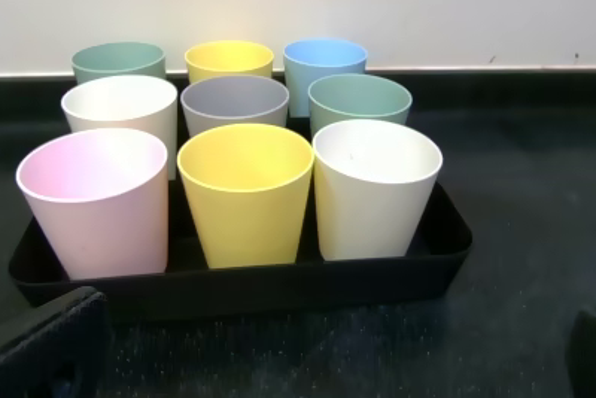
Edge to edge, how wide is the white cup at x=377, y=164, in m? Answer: 0.065m
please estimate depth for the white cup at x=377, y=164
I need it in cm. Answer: 30.4cm
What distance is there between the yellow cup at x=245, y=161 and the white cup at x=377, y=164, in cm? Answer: 8.3cm
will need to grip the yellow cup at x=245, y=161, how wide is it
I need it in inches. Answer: 2.5in
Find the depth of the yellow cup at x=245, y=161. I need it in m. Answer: 0.301m
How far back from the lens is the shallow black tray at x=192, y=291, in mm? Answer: 264mm
